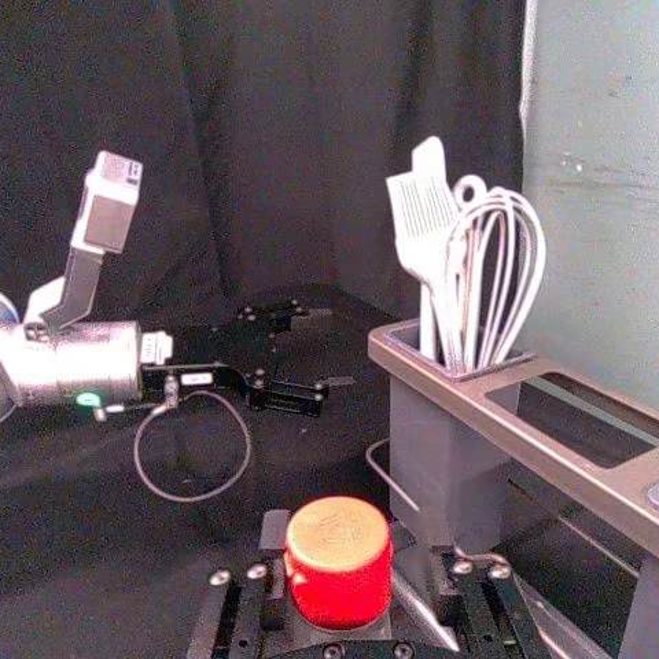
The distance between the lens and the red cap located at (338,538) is 15.1 centimeters.
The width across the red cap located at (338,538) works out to 2.9 centimeters.
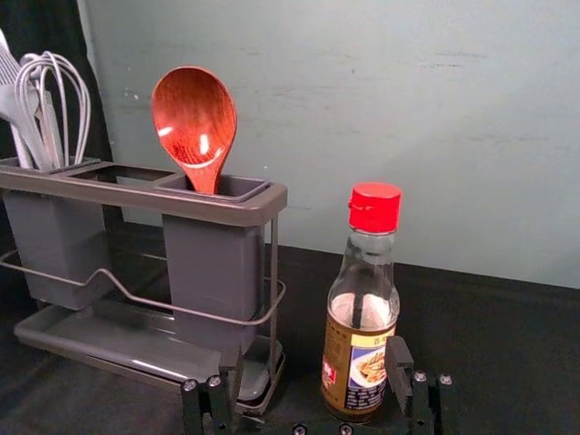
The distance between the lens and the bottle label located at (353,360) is 22.6 centimeters.
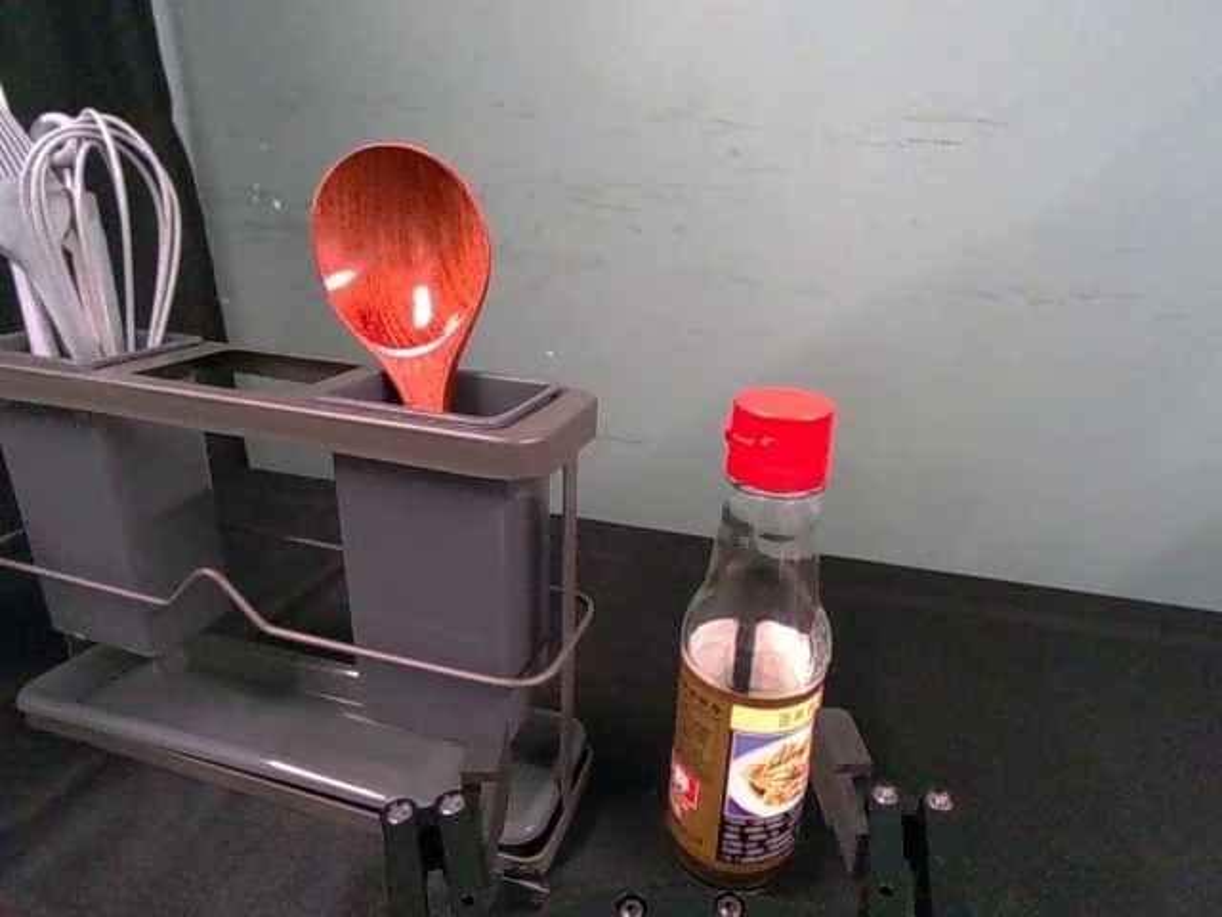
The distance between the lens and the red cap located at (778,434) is 20.0 centimeters.
